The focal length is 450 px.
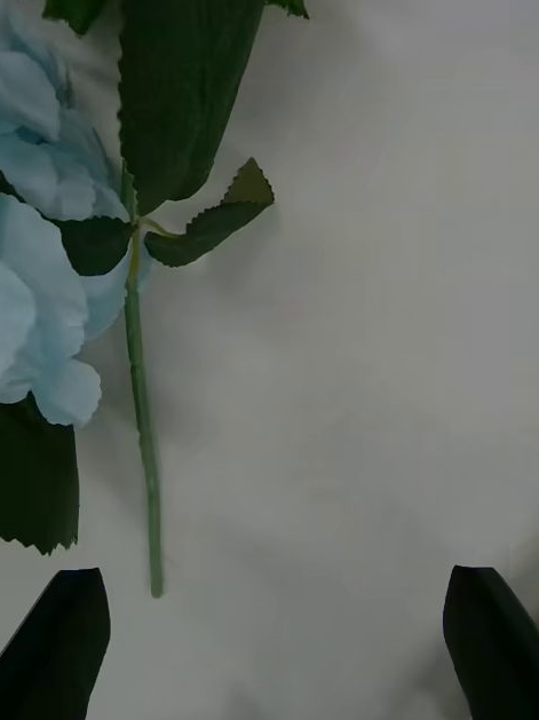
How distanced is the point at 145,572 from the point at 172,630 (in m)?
0.041

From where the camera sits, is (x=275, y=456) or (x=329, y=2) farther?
(x=275, y=456)

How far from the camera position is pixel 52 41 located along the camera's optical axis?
5.56 inches

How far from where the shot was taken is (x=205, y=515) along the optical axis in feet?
0.682

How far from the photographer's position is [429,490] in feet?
0.658

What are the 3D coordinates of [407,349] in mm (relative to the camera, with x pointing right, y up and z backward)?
(54, 4, -177)

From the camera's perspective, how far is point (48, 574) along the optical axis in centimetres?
22.4

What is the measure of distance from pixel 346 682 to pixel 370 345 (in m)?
0.200

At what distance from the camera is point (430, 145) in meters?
0.151

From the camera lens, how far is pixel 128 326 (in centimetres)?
17.5

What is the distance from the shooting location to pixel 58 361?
0.389ft

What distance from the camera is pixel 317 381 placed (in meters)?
0.183

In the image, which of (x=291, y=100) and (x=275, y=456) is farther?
(x=275, y=456)

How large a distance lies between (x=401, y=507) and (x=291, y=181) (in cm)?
14.8

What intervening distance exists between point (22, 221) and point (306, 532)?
0.174 metres

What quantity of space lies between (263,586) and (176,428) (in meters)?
0.097

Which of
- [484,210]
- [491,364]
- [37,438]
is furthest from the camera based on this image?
[491,364]

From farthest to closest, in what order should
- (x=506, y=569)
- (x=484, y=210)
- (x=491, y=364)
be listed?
(x=506, y=569), (x=491, y=364), (x=484, y=210)

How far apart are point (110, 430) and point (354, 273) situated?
0.121 metres

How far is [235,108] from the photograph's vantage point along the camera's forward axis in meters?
0.148

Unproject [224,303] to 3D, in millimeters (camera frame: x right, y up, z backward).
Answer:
(-17, 21, -172)

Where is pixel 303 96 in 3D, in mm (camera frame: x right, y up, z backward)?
(11, 86, -146)
